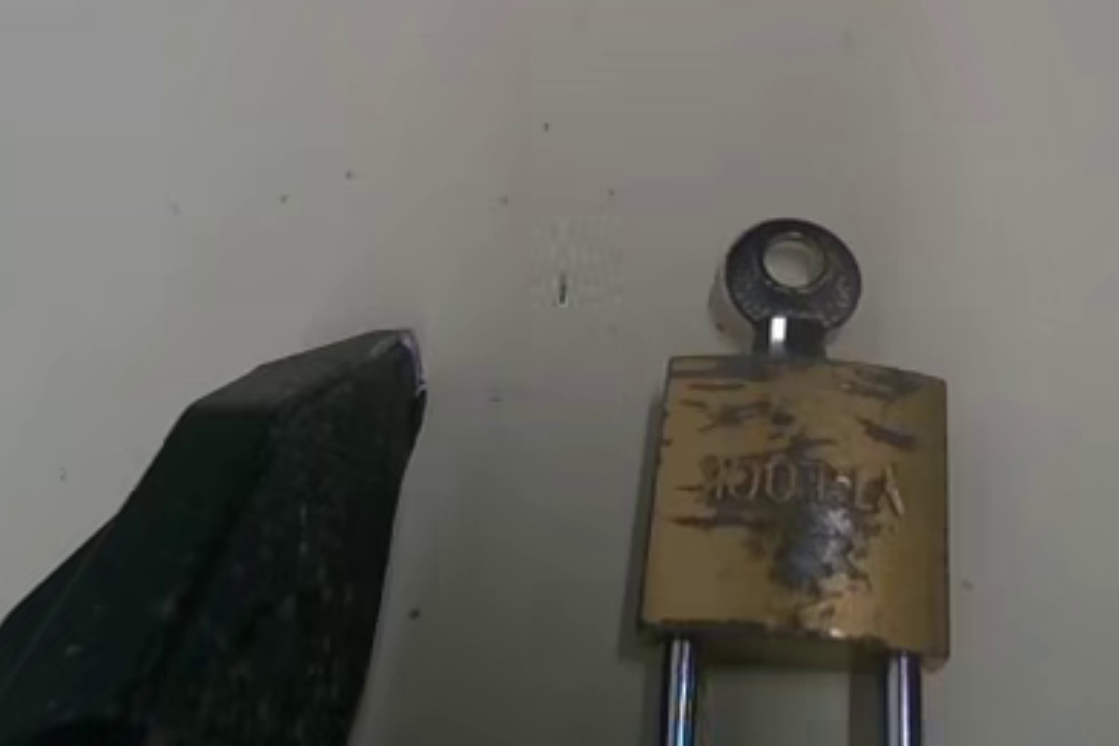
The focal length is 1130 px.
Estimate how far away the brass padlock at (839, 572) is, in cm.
8.6
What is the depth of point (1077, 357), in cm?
10.5
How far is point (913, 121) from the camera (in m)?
0.115
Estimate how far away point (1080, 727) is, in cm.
8.9
